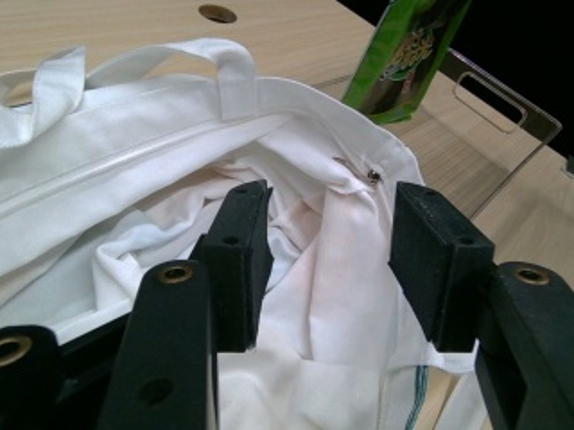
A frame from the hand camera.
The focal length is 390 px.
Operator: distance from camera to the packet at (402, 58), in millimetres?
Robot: Roughly 304mm
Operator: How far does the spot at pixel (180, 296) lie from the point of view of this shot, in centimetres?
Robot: Roughly 6.9cm
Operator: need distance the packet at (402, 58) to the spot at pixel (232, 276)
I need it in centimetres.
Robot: Roughly 28.2cm
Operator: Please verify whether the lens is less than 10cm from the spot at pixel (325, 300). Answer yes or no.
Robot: No
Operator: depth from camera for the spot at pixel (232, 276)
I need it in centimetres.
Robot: Roughly 8.1cm
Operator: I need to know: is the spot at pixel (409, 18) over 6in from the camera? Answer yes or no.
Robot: Yes
